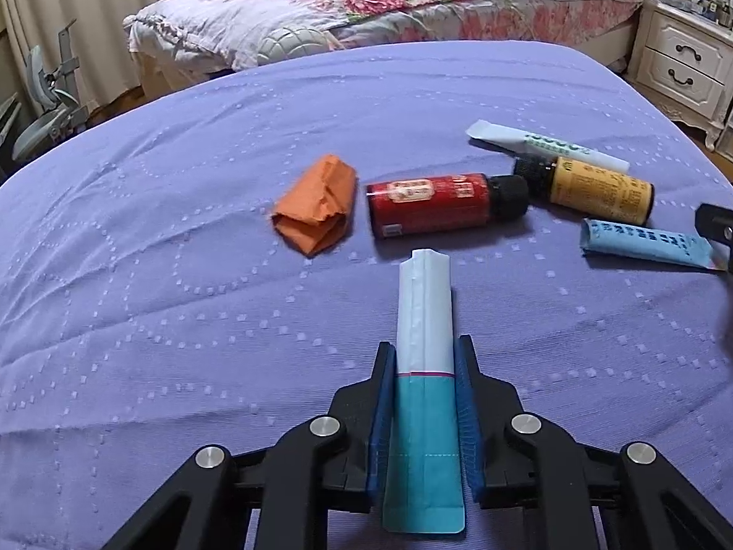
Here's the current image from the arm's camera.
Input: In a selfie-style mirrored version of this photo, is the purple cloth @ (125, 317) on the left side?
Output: No
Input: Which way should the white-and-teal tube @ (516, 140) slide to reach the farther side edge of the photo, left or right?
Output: Left
